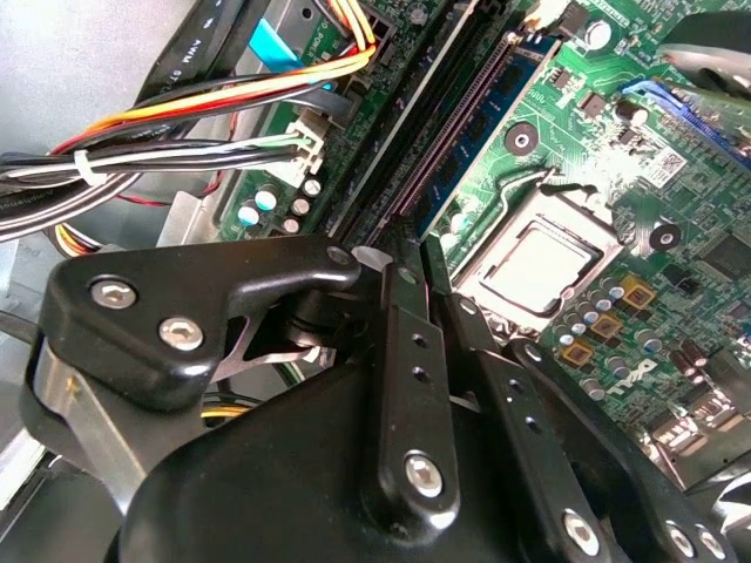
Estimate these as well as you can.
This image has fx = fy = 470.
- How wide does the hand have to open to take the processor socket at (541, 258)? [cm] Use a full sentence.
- From the image, the width of the processor socket at (541, 258) is estimated at 5.5cm.
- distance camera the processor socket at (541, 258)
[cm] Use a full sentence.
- Judging by eye, the processor socket at (541, 258) is 18.5cm from the camera.
